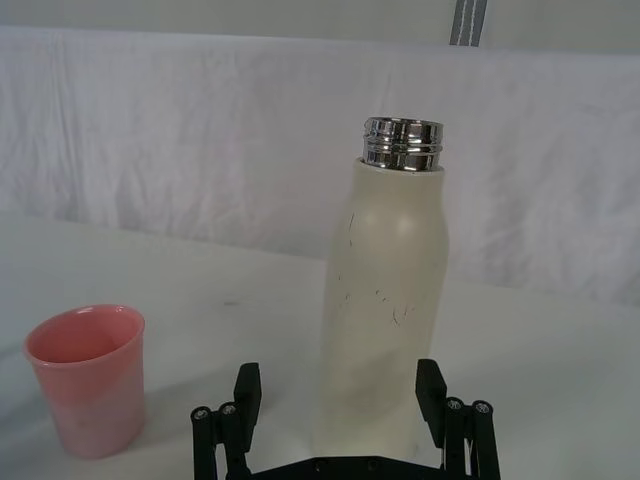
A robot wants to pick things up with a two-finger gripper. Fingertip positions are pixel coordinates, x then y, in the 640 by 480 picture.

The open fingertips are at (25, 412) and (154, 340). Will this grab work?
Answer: Yes

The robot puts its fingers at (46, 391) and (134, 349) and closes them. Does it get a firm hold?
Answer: No

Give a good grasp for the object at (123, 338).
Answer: [[10, 391], [163, 348]]

